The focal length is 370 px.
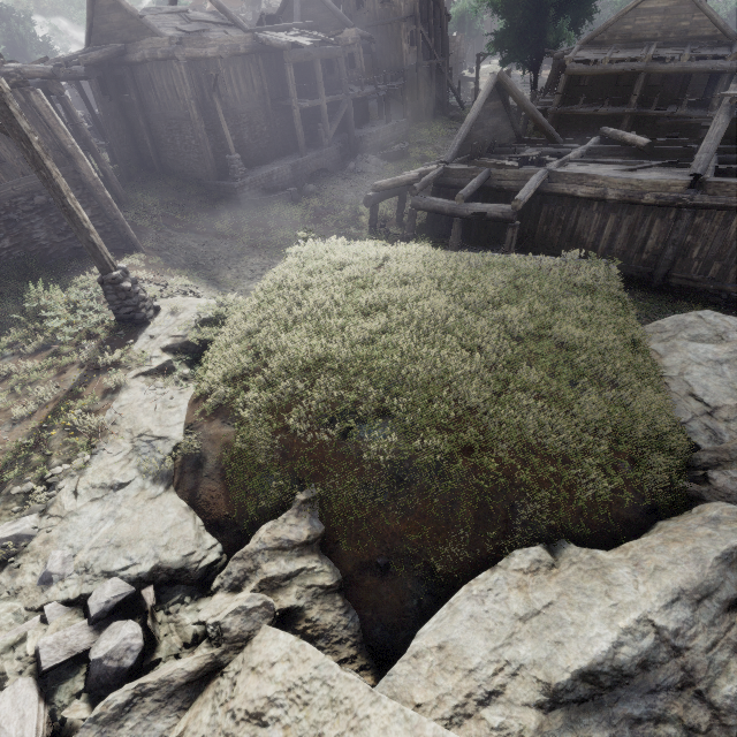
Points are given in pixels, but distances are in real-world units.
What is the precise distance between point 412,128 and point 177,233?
2389 centimetres

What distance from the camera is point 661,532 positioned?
14.7ft

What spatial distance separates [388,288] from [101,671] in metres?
6.99

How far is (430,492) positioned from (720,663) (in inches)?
128

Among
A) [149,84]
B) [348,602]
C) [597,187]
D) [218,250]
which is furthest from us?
[149,84]

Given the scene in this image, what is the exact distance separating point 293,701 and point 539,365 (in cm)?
544

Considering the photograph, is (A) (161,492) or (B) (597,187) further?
(B) (597,187)

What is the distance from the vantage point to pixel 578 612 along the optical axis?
3.95m

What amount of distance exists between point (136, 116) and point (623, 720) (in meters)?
30.1

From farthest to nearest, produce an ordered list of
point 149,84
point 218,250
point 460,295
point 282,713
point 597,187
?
point 149,84 → point 218,250 → point 597,187 → point 460,295 → point 282,713

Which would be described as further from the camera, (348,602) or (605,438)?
(605,438)

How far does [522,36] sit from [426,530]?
44752 mm

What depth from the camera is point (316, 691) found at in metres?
3.71

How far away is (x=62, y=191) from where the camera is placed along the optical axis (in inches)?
285

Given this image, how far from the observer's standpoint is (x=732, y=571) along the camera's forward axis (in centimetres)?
397

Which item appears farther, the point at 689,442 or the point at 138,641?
the point at 689,442

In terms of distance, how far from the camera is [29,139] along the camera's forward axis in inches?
261

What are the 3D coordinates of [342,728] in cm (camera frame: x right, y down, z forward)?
(-24, 340, 348)

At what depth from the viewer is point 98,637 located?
427 cm

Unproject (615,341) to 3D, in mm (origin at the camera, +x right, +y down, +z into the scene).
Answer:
(4396, -482, 6559)

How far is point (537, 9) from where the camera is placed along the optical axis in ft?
106

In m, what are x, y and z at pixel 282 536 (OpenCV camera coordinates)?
(-1.16, 2.28, 5.00)

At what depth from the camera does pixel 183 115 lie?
755 inches
